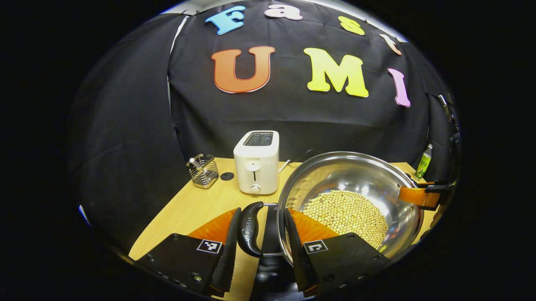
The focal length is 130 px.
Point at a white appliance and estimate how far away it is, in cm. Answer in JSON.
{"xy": [256, 151], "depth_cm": 36.5}
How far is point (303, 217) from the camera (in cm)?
11.4
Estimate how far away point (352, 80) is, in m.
0.53
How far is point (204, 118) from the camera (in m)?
0.64
